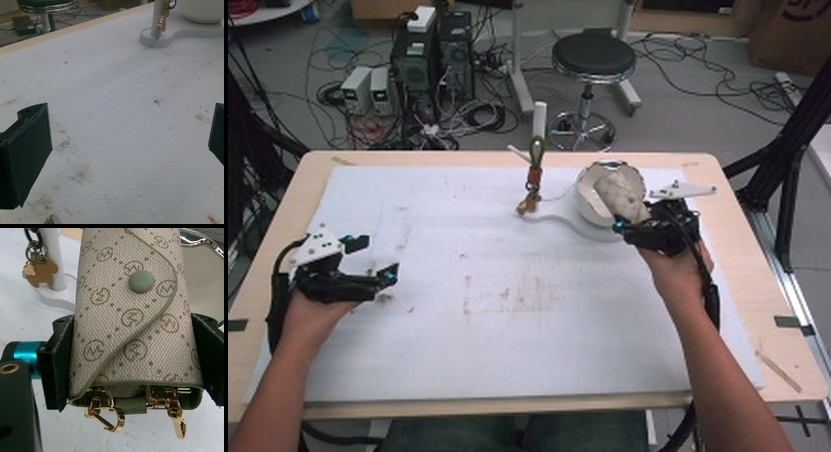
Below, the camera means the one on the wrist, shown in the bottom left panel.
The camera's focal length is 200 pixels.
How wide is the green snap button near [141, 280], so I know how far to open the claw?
about 0.5 in
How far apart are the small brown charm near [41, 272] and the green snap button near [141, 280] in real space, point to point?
about 8.0 in
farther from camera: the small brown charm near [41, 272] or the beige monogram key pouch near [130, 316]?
the small brown charm
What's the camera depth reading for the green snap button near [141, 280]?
about 3.6 in
